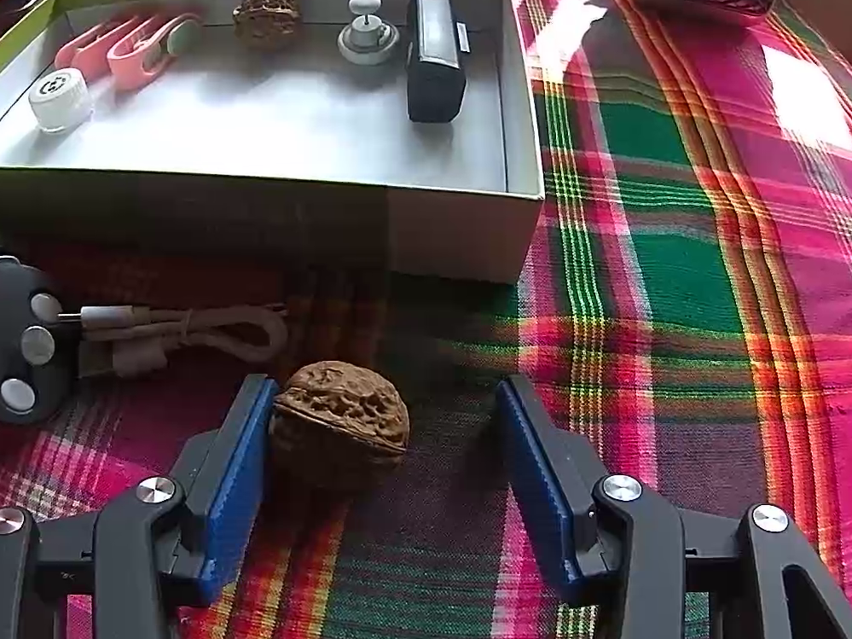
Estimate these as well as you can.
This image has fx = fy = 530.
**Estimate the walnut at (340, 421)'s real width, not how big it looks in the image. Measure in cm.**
2.8

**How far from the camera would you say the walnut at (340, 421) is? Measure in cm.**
10.2

